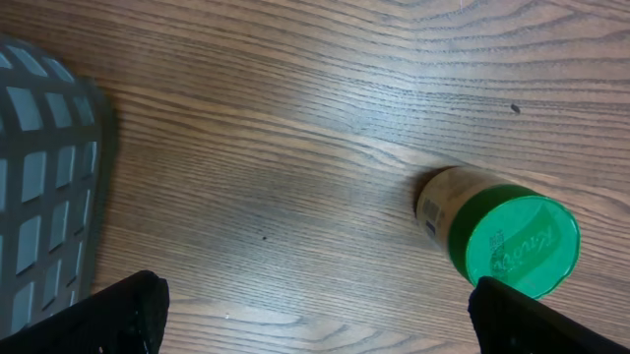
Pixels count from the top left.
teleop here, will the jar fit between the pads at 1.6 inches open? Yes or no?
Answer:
No.
